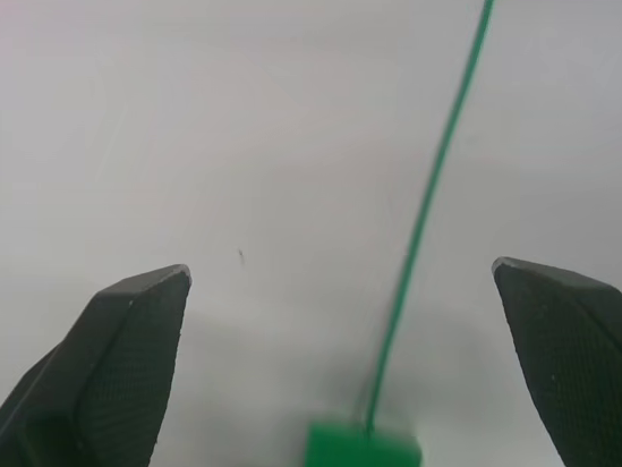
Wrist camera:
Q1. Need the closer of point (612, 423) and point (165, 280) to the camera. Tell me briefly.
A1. Pretty sure it's point (612, 423).

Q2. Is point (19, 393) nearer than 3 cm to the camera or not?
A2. no

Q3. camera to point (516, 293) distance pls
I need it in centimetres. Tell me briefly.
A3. It's about 9.3 cm away.

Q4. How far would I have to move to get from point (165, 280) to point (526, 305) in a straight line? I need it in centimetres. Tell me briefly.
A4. 7.1 cm

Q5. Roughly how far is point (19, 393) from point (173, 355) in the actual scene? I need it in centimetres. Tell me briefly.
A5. ~3.3 cm

